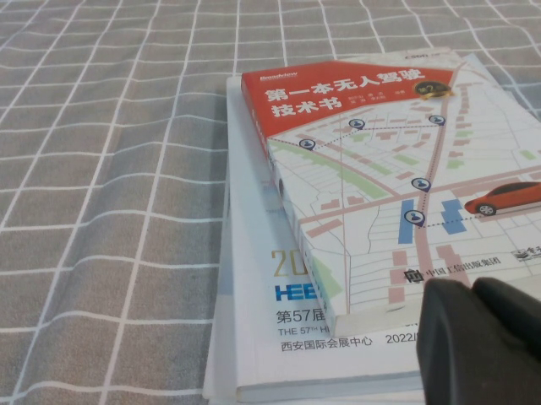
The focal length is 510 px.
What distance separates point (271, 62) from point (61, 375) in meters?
0.35

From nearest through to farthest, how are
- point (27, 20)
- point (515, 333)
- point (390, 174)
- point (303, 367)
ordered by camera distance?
point (515, 333)
point (303, 367)
point (390, 174)
point (27, 20)

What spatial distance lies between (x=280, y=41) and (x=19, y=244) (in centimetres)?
32.9

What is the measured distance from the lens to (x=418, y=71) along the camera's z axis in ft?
1.27

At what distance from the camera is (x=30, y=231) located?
12.80 inches

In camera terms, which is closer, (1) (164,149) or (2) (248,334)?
(2) (248,334)

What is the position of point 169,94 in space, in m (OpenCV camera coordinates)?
(-0.083, -0.100, 0.446)

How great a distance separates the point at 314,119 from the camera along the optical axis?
13.65 inches

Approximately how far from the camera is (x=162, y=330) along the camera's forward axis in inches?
10.26

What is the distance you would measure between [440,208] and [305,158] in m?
0.09

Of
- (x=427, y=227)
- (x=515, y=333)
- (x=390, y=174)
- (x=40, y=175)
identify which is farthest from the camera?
(x=40, y=175)

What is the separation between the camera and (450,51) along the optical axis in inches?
16.20

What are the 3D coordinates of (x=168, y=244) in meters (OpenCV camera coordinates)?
(-0.058, 0.021, 0.307)

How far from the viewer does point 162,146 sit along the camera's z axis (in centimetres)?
37.9

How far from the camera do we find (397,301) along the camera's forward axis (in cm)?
22.8

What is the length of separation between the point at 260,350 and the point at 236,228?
8.3 cm

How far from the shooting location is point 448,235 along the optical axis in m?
0.26

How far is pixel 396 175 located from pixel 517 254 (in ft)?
0.26

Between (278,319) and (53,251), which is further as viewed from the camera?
(53,251)

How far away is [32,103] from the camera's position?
45.0cm

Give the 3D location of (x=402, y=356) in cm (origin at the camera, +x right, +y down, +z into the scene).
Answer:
(6.0, 6.4, 22.5)

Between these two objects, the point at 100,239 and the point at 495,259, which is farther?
the point at 100,239
